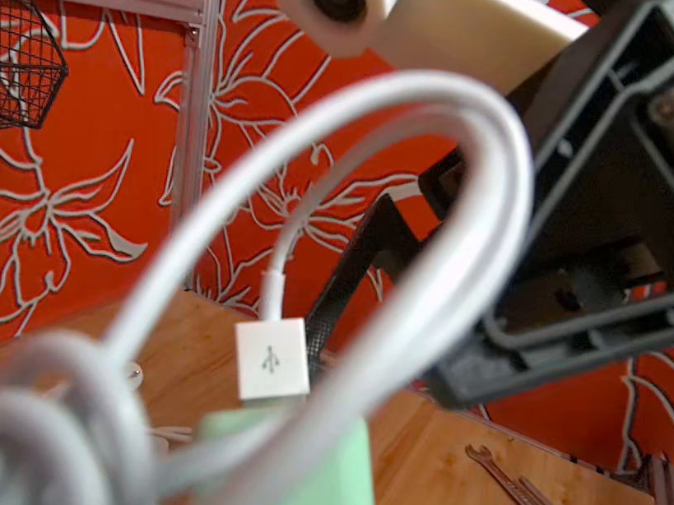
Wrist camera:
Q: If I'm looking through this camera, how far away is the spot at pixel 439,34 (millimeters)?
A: Approximately 170 mm
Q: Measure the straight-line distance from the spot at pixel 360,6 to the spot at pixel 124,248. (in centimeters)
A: Approximately 74.4 cm
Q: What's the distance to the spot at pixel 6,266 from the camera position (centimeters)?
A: Approximately 64.8 cm
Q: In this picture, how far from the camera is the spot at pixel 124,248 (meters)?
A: Approximately 0.832 m
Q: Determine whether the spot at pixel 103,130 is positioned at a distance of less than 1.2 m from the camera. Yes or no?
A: Yes
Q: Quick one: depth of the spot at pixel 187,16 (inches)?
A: Approximately 31.6 in
